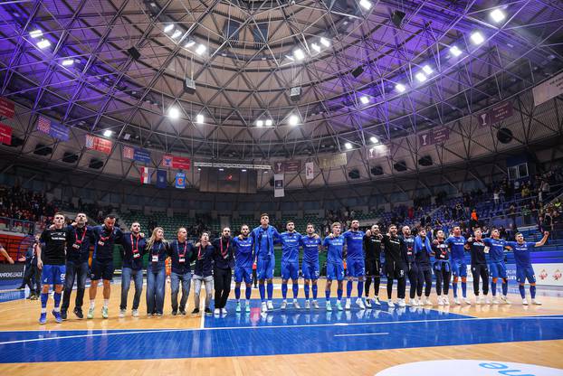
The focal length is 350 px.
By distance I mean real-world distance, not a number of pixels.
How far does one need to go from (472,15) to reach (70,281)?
2369 cm

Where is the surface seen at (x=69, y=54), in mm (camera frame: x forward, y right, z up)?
(25516, -15379, 9673)

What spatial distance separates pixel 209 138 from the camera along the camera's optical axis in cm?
3884

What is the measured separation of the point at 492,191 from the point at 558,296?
61.7 feet

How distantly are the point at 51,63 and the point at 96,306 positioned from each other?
20335 millimetres

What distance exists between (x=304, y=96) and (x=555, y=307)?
88.5 feet

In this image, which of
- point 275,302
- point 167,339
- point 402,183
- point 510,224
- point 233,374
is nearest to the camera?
point 233,374

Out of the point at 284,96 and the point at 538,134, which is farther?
the point at 284,96

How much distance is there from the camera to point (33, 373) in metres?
4.47

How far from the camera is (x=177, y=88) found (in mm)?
32125

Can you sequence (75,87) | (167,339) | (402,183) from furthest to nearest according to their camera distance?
(402,183), (75,87), (167,339)

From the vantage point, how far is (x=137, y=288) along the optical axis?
981cm

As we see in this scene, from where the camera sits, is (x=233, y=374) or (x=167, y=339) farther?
(x=167, y=339)

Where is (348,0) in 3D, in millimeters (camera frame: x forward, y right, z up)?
(22562, 4320, 12033)

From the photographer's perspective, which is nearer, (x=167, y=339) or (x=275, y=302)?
(x=167, y=339)

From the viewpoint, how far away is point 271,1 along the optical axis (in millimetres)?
23656

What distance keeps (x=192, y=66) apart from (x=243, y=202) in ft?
71.6

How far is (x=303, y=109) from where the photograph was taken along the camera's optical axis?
115 feet

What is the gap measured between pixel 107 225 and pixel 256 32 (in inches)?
863

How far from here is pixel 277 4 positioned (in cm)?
2420

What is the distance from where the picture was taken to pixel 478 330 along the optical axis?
7.41 metres

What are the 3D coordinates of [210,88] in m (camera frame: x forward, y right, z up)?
(32.53, -6.56, 9.24)

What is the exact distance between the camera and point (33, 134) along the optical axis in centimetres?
3064
